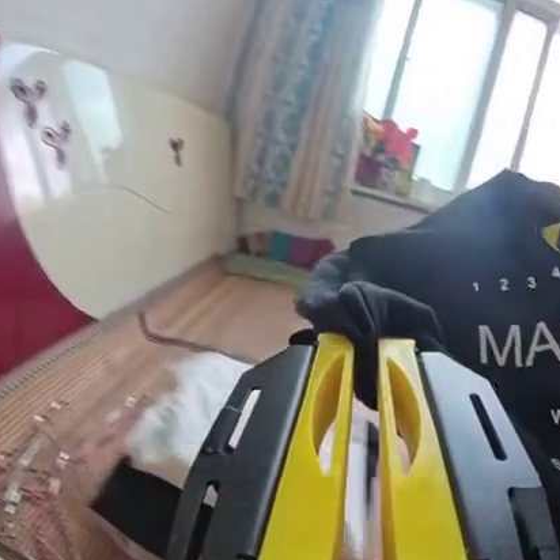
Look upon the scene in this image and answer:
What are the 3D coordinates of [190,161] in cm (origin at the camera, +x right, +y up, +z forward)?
(-33.8, 44.2, 140.8)

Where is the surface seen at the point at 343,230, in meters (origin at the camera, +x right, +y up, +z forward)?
(0.317, 0.259, 1.949)

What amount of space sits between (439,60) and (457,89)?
0.650ft

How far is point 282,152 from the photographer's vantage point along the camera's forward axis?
1.868 metres

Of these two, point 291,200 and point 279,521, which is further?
point 291,200

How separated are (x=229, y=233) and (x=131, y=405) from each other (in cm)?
125.7

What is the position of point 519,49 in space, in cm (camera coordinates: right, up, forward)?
(132.8, 148.2, 181.3)

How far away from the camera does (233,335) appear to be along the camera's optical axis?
1.158 m

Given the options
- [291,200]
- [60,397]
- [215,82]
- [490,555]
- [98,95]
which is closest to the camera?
[490,555]

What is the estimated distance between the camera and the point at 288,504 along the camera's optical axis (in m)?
0.066

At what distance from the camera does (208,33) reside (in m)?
1.400

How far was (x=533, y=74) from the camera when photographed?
183.3 centimetres

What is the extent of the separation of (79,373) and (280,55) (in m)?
1.665

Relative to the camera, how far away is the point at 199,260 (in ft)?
5.095

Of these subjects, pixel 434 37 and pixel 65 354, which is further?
pixel 434 37

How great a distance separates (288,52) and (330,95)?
30.9cm

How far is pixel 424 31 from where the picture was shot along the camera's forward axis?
74.82 inches

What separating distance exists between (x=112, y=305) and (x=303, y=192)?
116.6 centimetres

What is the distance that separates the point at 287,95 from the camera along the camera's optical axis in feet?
5.877

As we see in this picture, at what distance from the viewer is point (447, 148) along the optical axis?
79.99 inches

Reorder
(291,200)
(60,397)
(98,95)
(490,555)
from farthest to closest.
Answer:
(291,200) > (98,95) > (60,397) > (490,555)

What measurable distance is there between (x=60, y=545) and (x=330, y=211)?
5.730 feet
